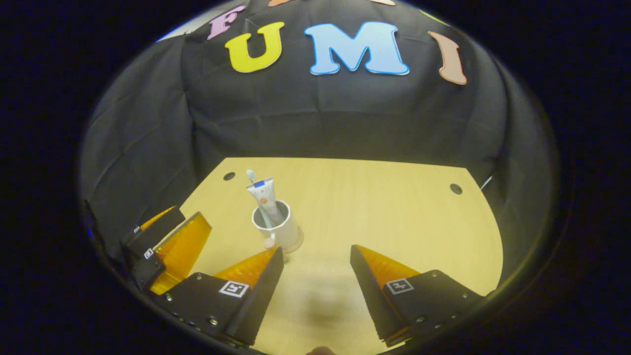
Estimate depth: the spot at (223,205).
0.40 m
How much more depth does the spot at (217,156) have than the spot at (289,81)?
0.30 m
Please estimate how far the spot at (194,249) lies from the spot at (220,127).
0.76 m
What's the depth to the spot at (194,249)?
0.12 m
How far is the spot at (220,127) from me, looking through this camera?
0.66 m
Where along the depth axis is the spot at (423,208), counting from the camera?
0.32 m
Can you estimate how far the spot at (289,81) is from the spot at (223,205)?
0.53 m
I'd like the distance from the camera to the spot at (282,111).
0.55 m
